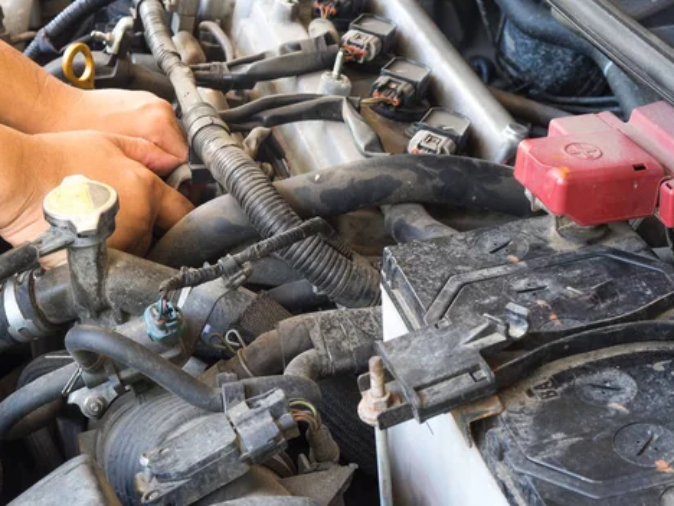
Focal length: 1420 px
1. How wide must the gripper open to fit around the black rubber hose located at (349, 198)? Report lengths in centimetres.
around 3 centimetres
2. Please report the distance between the lens and the black rubber hose located at (349, 198). Report lengths in centimetres.
around 105 centimetres
3. How far does the camera sit from the hose clamp located at (16, 313)? Report lengths in centimetres.
around 98 centimetres
4. Measure how far the hose clamp located at (16, 313) and the black rubber hose located at (349, 198) are from each other. Report lengths in centimetres.
around 26 centimetres
